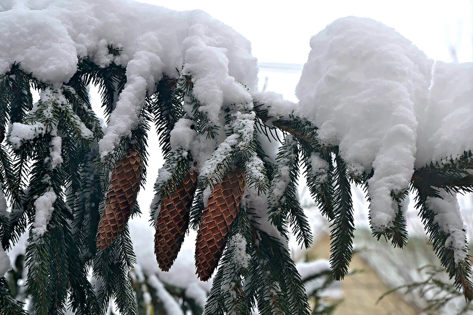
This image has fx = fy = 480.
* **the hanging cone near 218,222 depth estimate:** 51 cm.
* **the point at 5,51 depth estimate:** 58 cm.
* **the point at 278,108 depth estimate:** 60 cm.
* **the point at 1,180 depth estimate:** 56 cm.
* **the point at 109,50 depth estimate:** 63 cm.
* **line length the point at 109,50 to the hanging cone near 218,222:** 28 cm.
